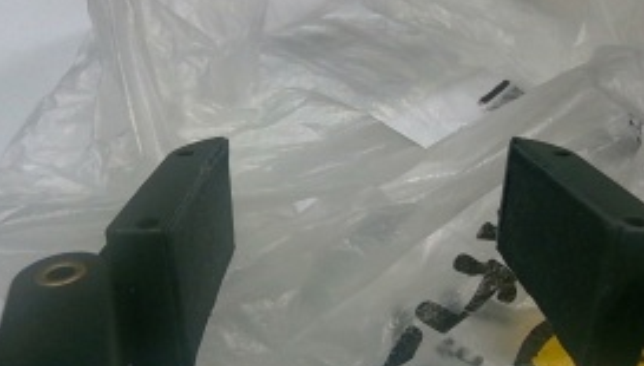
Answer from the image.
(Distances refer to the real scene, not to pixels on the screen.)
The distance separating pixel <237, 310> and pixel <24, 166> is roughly 11.1cm.
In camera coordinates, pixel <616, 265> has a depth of 7.4cm.
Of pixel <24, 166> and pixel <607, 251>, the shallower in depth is pixel <607, 251>.
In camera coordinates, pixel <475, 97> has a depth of 27.0cm.
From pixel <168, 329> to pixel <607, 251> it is 6.6cm.
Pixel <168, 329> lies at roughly 7.7cm from the camera.
